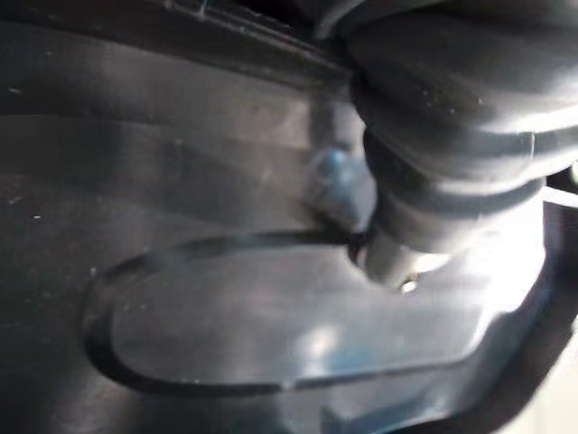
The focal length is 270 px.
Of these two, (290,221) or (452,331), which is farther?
(452,331)

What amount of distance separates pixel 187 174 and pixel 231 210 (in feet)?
0.060

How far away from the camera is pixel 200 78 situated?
7.9 cm

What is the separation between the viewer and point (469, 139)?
62mm

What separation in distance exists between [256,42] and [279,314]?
9.7 cm

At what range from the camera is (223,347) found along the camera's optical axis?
116 millimetres

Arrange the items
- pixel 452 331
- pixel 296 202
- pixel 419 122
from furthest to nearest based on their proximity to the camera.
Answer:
pixel 452 331 → pixel 296 202 → pixel 419 122

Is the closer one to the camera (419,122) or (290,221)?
(419,122)

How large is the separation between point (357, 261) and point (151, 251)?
0.252 feet

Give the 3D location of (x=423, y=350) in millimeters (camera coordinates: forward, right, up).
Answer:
(158, 72, -72)

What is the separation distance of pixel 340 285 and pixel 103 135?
100mm

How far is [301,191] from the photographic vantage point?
0.099 meters

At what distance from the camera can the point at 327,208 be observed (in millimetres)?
103

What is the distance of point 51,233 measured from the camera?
0.084 m

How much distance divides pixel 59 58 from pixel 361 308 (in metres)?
0.136

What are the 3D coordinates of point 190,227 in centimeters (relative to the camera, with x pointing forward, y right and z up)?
(9.4, -3.7, -0.1)

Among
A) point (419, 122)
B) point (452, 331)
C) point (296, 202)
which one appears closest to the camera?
point (419, 122)

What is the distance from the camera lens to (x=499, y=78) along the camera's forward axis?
0.065 metres

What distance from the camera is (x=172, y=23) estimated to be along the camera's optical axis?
0.072m

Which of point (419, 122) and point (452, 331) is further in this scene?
point (452, 331)

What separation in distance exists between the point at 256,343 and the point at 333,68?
108mm

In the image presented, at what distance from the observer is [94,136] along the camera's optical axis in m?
0.077

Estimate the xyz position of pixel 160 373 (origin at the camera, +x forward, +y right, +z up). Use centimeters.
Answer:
(11.2, -5.6, -6.1)
